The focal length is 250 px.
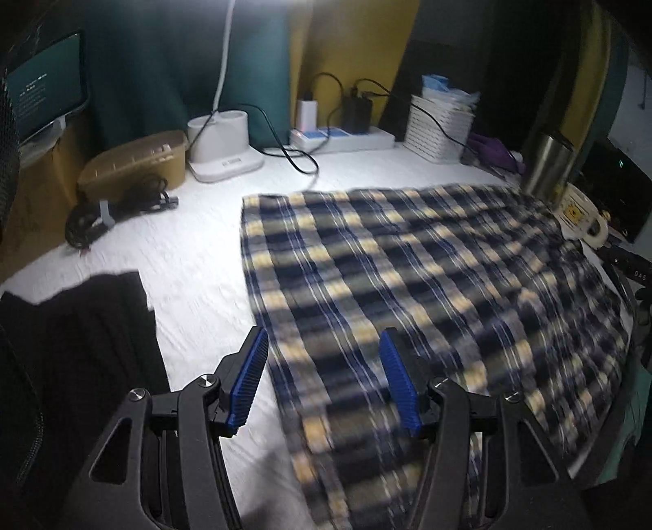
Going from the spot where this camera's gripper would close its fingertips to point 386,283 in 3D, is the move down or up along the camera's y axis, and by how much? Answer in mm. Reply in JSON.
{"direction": "up", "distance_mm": 24}

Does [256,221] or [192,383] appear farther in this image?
[256,221]

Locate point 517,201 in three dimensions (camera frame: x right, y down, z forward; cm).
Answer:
(31.1, -11.0, 30.2)

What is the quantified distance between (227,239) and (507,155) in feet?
1.825

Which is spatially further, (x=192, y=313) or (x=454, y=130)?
(x=454, y=130)

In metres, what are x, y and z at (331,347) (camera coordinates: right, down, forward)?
(0.005, 0.050, 0.157)

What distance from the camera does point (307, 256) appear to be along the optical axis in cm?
21.3

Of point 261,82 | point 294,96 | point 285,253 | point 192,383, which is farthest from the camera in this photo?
point 294,96

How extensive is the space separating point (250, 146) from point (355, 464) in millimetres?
420

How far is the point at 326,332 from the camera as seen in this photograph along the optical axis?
0.165 m

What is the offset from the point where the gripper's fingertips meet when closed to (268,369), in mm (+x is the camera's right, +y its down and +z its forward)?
(-33, 26, 11)

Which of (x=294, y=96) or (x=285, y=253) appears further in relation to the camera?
(x=294, y=96)

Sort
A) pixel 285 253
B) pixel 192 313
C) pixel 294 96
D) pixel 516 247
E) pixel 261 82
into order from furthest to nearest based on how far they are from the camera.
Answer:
pixel 294 96 > pixel 261 82 > pixel 516 247 > pixel 285 253 > pixel 192 313

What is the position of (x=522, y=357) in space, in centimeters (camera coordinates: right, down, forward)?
(13.9, 6.1, 12.5)

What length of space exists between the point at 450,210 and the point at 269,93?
0.970 feet

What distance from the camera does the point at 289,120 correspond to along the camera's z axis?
359mm

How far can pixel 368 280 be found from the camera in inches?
7.88

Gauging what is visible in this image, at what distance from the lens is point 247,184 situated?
0.292 meters

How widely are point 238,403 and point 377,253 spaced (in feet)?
0.588

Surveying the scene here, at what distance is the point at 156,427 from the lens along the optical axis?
0.187 ft

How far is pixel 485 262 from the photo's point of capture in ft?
0.734

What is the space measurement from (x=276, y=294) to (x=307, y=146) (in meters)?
0.276

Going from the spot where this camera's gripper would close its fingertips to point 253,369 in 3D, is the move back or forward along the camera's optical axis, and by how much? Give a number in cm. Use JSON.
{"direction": "back", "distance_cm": 3.9}

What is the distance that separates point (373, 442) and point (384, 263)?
148 mm

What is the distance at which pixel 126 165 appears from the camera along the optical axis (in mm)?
209

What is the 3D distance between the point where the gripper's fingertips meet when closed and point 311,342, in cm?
3.1

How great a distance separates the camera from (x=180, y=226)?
0.227 meters
